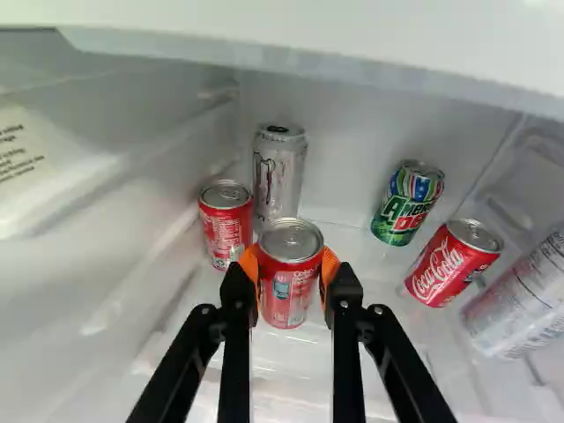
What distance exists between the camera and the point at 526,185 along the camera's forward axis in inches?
9.84

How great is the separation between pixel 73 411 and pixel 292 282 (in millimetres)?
167

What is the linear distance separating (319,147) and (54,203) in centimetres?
28.8

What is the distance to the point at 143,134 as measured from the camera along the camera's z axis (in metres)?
0.147

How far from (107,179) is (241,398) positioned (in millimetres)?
137

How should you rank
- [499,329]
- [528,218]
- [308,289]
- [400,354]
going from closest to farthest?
[400,354]
[308,289]
[499,329]
[528,218]

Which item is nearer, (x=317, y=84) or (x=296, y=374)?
(x=296, y=374)

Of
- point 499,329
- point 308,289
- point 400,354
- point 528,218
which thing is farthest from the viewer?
point 528,218

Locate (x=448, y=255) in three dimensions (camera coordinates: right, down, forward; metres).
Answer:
(0.163, 0.035, 0.214)

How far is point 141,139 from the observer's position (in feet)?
0.479

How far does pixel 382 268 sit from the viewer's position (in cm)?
31.7

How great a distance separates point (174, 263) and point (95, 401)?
11.3cm

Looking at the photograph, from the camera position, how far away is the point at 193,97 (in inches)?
7.69

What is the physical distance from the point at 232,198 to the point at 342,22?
19.7 centimetres

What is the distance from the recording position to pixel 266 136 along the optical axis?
0.229 meters

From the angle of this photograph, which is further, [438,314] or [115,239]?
[438,314]

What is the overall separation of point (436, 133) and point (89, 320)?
403 mm

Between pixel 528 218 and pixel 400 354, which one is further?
pixel 528 218

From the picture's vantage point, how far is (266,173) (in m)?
0.244

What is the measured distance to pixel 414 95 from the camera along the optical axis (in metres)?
0.261

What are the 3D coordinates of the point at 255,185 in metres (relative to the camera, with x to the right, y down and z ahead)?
(-0.043, -0.044, 0.263)

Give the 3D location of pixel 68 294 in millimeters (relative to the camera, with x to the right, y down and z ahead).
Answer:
(-126, 42, 116)

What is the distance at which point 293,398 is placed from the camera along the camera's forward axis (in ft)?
0.610
